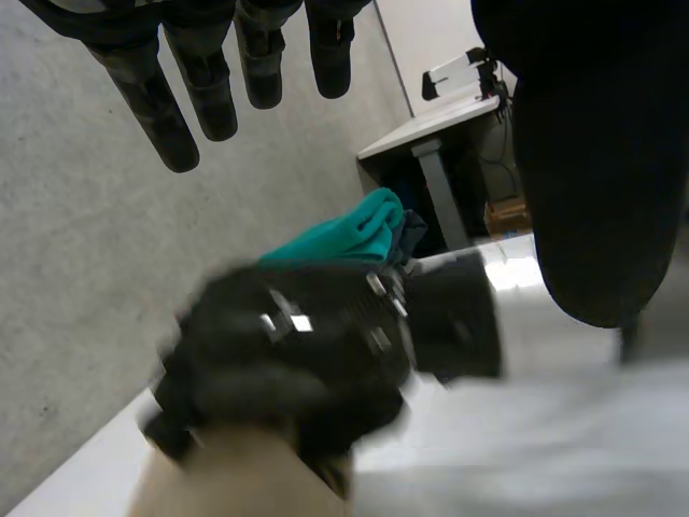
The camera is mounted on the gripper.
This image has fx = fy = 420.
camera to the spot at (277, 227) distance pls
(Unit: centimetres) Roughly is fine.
118 cm
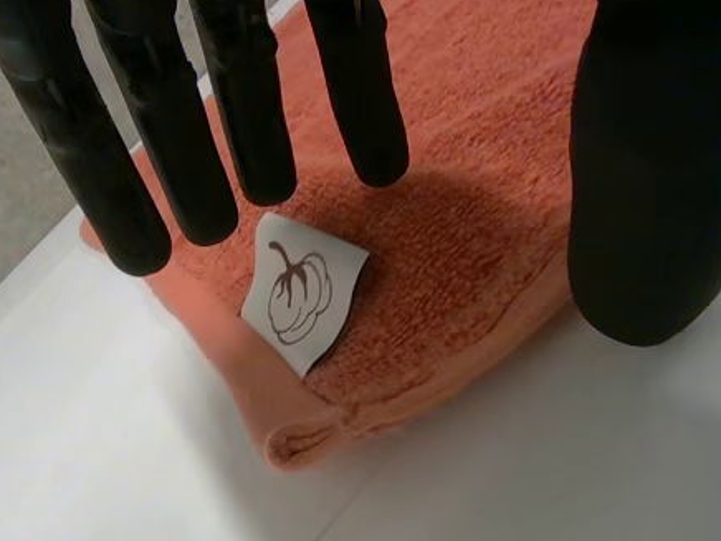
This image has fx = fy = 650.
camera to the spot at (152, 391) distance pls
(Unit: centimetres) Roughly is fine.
21 cm
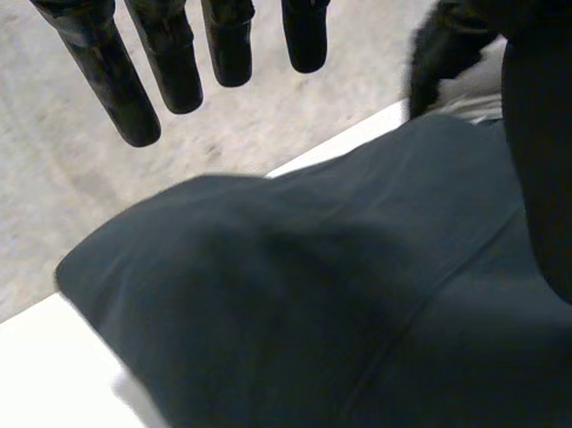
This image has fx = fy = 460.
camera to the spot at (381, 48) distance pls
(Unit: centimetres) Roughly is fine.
91 cm
